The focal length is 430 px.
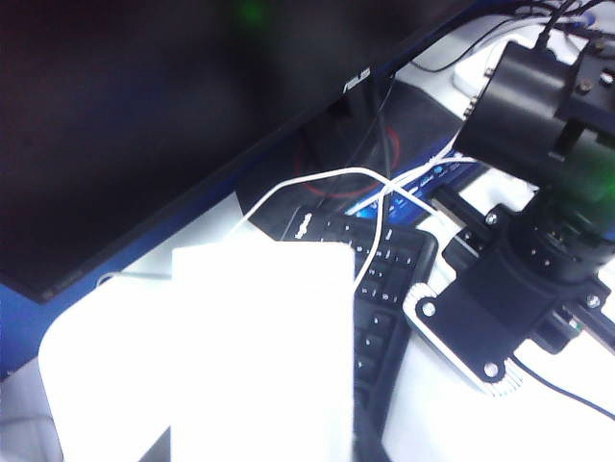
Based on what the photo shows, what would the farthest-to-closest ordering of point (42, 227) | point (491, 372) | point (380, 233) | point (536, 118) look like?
point (380, 233) → point (42, 227) → point (491, 372) → point (536, 118)

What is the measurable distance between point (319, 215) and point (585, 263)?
236 millimetres

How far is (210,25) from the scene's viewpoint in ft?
0.89

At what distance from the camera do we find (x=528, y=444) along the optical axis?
31.8 cm

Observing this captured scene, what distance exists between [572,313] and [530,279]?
40mm

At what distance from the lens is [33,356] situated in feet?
1.69

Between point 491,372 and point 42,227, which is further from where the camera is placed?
point 42,227

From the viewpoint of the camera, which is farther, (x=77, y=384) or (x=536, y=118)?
(x=77, y=384)

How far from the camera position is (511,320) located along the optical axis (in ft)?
0.84

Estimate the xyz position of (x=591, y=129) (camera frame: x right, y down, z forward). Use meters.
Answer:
(0.127, -0.047, 0.203)

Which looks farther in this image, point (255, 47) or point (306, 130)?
point (306, 130)

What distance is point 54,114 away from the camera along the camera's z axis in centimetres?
25.1

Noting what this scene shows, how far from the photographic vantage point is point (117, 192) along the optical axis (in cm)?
31.1

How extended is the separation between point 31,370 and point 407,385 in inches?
17.05

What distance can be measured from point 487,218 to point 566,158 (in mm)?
97

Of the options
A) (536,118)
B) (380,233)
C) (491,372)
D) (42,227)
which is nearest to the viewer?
(536,118)

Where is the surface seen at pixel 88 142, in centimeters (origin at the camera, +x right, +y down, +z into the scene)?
(-14.2, -5.6, 27.4)

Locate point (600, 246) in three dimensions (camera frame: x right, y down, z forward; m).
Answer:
(0.156, 0.008, 0.241)

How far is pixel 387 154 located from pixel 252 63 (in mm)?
212

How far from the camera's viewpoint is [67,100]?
250mm

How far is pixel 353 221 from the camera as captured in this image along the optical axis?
0.41 meters

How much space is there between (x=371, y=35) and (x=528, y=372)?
0.29m

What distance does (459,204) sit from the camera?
325 millimetres
